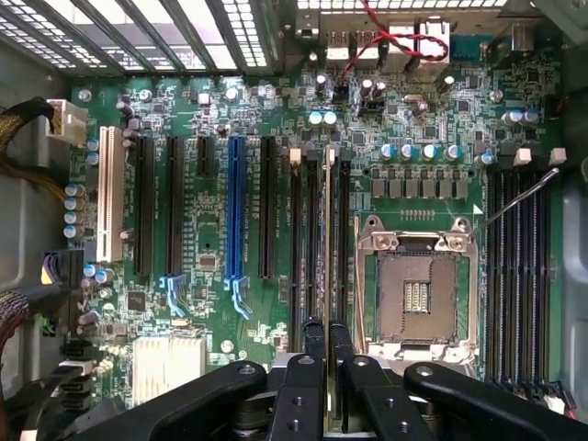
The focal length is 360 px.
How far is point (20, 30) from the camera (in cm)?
18.6
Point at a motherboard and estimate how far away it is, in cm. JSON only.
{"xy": [243, 207], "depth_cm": 23.4}
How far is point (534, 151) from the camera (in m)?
0.223
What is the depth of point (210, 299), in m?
0.236
